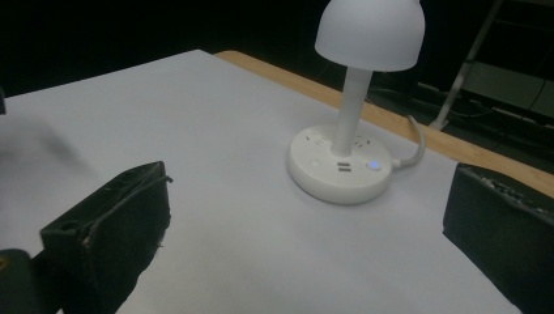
Q: Is a lamp visible? (yes/no)
A: yes
Q: How far are pixel (506, 216) and pixel (346, 190) from each other (inches)?
A: approximately 8.5 inches
